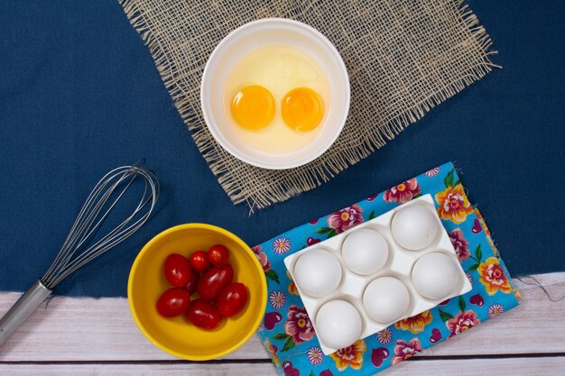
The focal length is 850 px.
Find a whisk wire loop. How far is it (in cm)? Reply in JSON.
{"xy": [97, 217], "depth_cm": 83.6}
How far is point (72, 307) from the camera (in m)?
0.83
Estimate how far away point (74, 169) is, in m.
0.83
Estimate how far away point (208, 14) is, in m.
0.83
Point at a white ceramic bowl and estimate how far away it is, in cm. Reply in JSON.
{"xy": [254, 41], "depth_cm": 80.1}
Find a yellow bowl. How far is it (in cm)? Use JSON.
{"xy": [180, 326], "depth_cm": 79.3}
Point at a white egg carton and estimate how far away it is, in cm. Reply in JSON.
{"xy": [391, 269], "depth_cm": 79.5}
